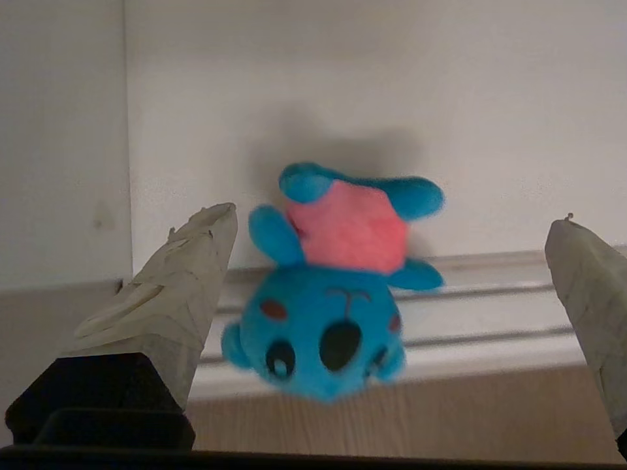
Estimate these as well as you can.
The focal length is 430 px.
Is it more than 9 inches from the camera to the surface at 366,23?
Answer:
Yes
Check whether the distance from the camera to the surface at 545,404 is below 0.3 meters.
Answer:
No
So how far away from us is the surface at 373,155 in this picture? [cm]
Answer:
Looks like 33.7 centimeters.
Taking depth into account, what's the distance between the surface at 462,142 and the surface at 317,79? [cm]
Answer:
I'd say 12.8 centimeters.
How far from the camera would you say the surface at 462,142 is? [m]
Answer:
It's roughly 0.341 meters from the lens.
